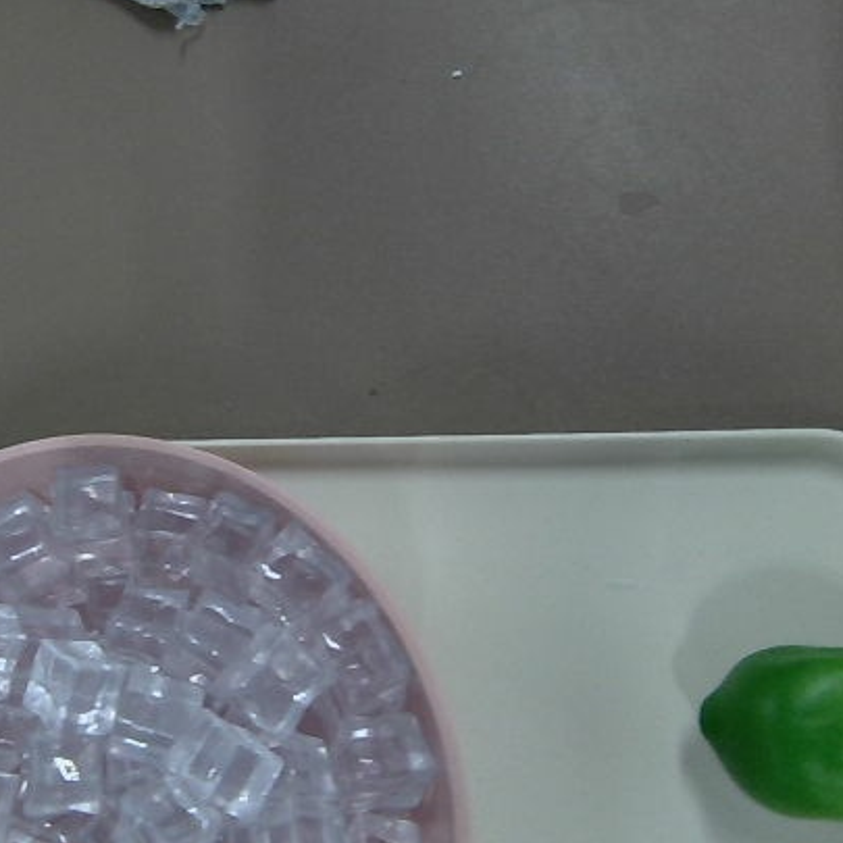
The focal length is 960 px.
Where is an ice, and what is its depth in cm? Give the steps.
Pixel: (379, 752)
Endpoints: (378, 717), (390, 808)
Size in pixels = √((390 − 378)² + (808 − 717)²) = 92 px
Actual size ≈ 2.5 cm
Distance from the camera = focal length × actual size / size in pixels = 960 × 2.5 / 92 = 26.1 cm
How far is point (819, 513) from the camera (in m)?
0.311
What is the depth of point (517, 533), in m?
0.332
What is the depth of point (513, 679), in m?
0.326
